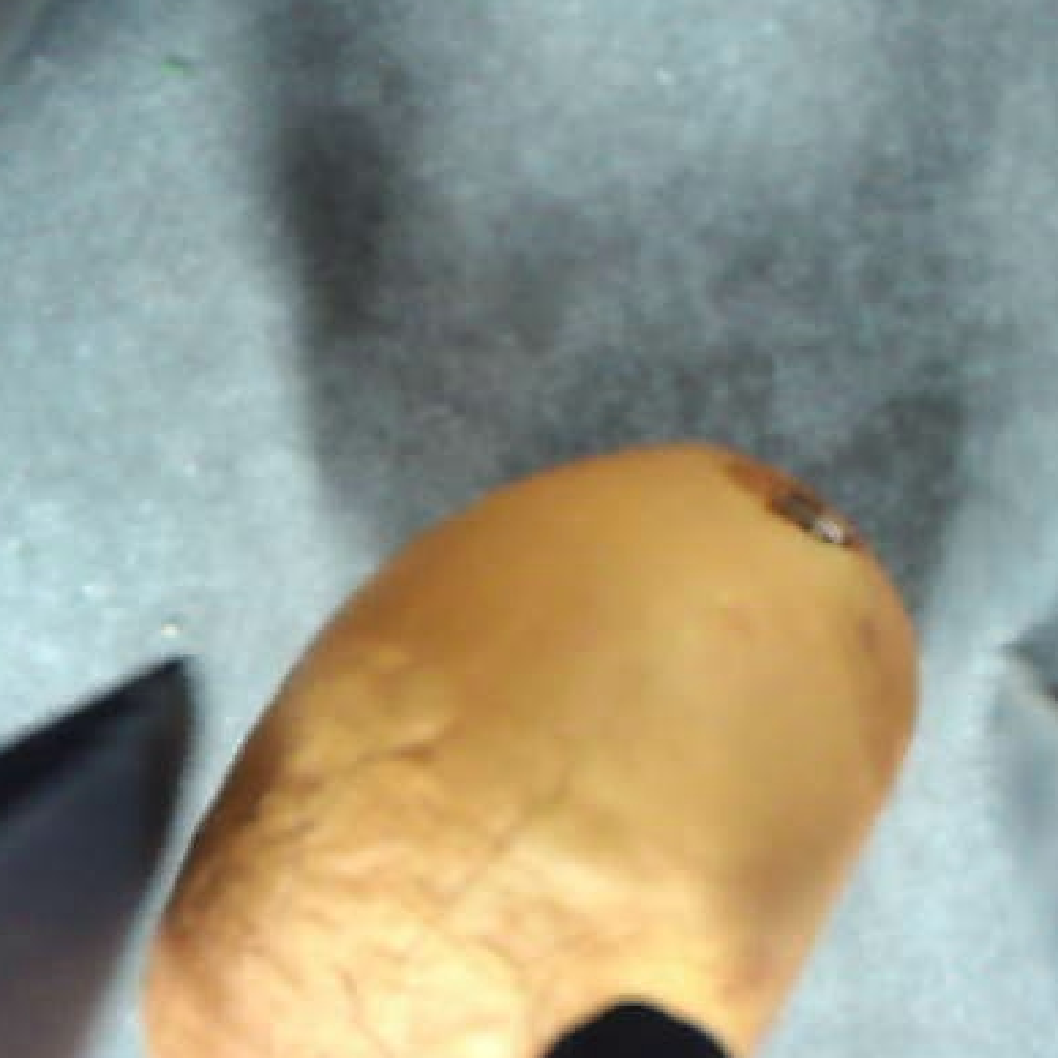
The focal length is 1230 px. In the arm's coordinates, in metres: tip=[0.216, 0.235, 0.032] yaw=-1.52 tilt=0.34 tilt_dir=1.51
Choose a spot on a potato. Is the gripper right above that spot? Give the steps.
Potato: pixel (546, 756)
Spot straight below the gripper: (628, 746)
Gap right in the image ≈ -0.001 m
Gap up in the image ≈ 0.011 m
Image right, in the arm's axes = (cos(yaw), sin(yaw)) = (cos(-1.52), sin(-1.52)) = (0.051, -0.999)
Image up, in the arm's axes = (-sin(yaw), cos(yaw)) = (0.999, 0.051)
Move = gap right × image right + gap up × image up = -0.001 × (0.051, -0.999) + 0.011 × (0.999, 0.051) = (0.011, 0.002) m
Target = tip + move = (0.216, 0.235) + (0.011, 0.002) = (0.227, 0.237) m
Distance to move = √(0.011² + 0.002²) = 0.011 m
Lined up (within 0.02 m)? 0.011 < 0.02, so yes
